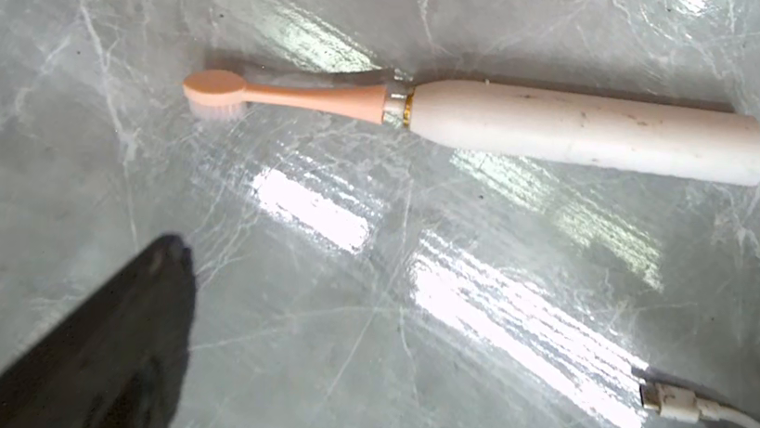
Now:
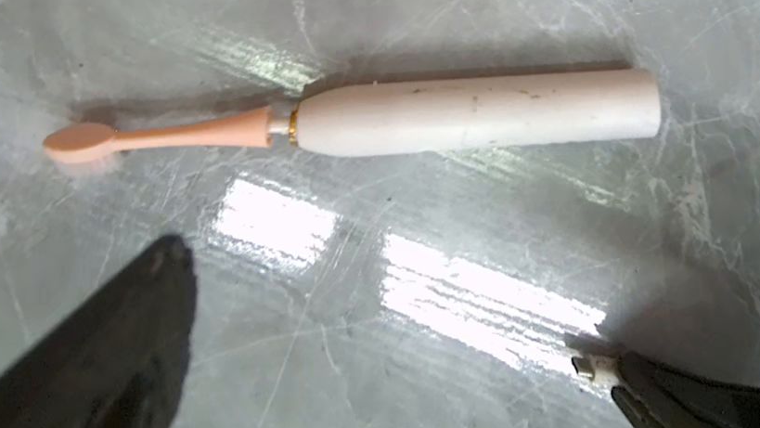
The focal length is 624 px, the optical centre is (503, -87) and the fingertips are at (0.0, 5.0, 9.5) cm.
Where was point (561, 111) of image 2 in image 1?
[666, 143]
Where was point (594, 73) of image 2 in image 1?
[701, 112]
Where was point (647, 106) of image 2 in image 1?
[753, 155]
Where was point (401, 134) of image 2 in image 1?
[507, 135]
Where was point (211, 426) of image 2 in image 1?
[285, 381]
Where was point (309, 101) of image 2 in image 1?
[424, 87]
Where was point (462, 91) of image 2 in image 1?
[571, 105]
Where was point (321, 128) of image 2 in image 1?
[433, 116]
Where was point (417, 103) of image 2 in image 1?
[526, 108]
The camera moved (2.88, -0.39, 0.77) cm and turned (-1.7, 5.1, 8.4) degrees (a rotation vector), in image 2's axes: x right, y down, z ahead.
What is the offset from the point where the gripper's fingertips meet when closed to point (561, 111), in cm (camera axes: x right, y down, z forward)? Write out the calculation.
Same point in image 1: (666, 143)
Lens distortion: small
Without the rotation = (666, 143) rotated by (1.7, -5.1, -8.4) degrees = (636, 96)
Shift in x = 636 − 561 = 75 px
Pixels from centre = 636 − 503 = 133 px
Depth = (focal length × move right − pixels from centre × move ahead) ÷ shift = (624 × 2.88 − 133 × 0.77) ÷ 75 = (1797.12 − 102.41) ÷ 75 = 1694.71 ÷ 75 = 22.6 cm
Right of the camera ≈ 2.1 cm
Down from the camera ≈ 6.7 cm
From the fingertips = (right, down, depth) − fingertips = (2.1, 6.7, 22.6) − (0.0, 5.0, 9.5) = (2.1, 1.7, 13.1) cm
Would the fingertips close on that exact spot? no
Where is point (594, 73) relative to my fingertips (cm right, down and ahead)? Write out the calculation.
Same point in image 1: (701, 112)
Lens distortion: small
Without the rotation = (701, 112) rotated by (1.7, -5.1, -8.4) degrees = (665, 61)
Shift in x = 665 − 594 = 71 px
Pixels from centre = 665 − 503 = 162 px
Depth = (focal length × move right − pixels from centre × move ahead) ÷ shift = (624 × 2.88 − 162 × 0.77) ÷ 71 = (1797.12 − 124.74) ÷ 71 = 1672.38 ÷ 71 = 23.6 cm
Right of the camera ≈ 3.5 cm
Down from the camera ≈ 5.7 cm
From the fingertips = (right, down, depth) − fingertips = (3.5, 5.7, 23.6) − (0.0, 5.0, 9.5) = (3.5, 0.7, 14.1) cm
Would the fingertips close on that exact spot? no
